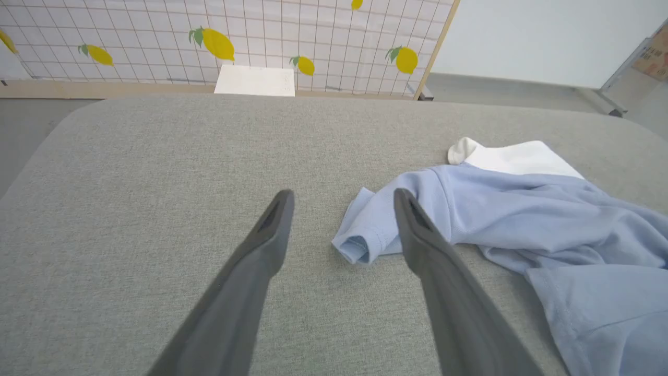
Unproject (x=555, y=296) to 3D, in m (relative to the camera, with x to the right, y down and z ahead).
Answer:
(0.165, 0.087, 0.182)

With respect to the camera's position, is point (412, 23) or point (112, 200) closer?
point (112, 200)

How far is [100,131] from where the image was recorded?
0.270 m

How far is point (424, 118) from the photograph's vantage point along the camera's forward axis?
0.347 m

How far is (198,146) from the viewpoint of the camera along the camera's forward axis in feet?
0.862

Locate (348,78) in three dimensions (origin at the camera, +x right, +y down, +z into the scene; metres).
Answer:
(0.052, -0.316, 0.808)

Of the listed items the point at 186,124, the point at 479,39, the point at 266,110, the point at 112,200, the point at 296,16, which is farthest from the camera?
the point at 479,39

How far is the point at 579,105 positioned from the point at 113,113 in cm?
165.0

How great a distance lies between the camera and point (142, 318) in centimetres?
16.2

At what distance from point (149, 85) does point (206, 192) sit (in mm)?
725

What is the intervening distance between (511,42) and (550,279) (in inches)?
43.86

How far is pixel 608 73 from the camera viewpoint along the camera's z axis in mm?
1126

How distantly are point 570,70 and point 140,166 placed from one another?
5.173 ft

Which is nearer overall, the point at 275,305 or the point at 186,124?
the point at 275,305

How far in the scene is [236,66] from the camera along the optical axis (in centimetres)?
73.3

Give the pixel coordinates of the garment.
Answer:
(548, 219)

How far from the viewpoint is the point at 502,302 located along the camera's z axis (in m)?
0.198

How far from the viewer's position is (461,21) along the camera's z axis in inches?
34.72
